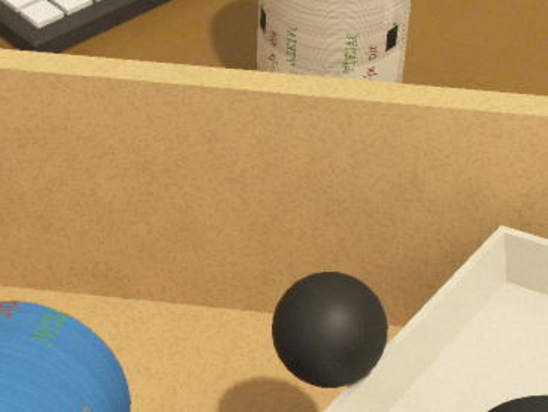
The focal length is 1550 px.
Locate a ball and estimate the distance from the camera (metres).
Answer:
[329,329], 0.515 metres

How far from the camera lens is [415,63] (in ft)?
2.649

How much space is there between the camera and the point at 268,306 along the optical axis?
65.9 centimetres

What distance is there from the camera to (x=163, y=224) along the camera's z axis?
634mm

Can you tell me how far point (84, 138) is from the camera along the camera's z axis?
0.609 meters

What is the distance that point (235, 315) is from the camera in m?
0.659

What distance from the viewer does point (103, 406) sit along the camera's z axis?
1.645 feet

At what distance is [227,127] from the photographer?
598 millimetres

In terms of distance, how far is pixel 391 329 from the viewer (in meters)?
0.657
